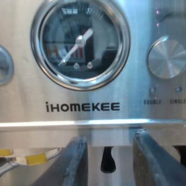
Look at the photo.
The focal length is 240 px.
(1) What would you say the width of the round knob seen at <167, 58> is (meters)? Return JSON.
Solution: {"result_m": 0.020}
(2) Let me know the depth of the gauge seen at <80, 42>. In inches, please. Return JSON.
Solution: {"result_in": 4.7}
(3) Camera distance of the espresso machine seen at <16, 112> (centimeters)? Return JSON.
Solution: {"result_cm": 12.8}
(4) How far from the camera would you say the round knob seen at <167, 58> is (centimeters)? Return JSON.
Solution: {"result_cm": 11.7}
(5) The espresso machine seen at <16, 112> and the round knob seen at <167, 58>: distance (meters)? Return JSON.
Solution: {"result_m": 0.084}
